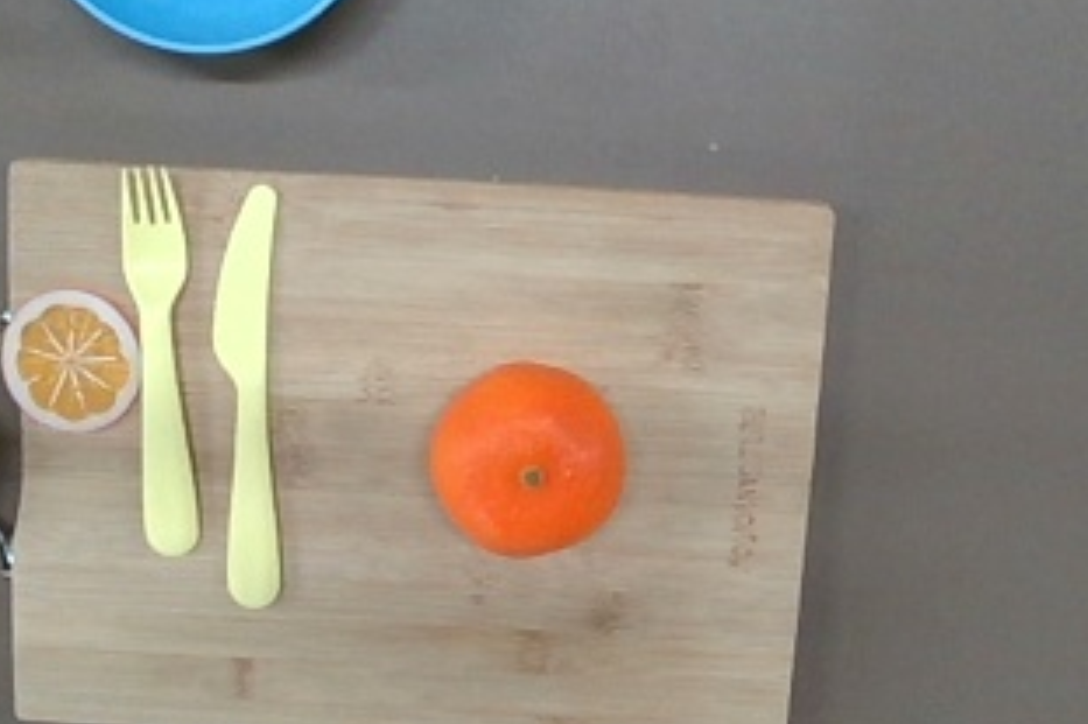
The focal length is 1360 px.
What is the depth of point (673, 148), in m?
0.55
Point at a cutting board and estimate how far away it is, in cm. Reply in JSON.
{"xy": [641, 641], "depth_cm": 57.0}
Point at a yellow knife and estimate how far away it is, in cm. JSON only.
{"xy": [246, 271], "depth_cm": 54.0}
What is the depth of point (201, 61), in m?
0.54
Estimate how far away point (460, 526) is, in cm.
51.5
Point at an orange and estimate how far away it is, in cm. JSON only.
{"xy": [526, 449], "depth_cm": 49.5}
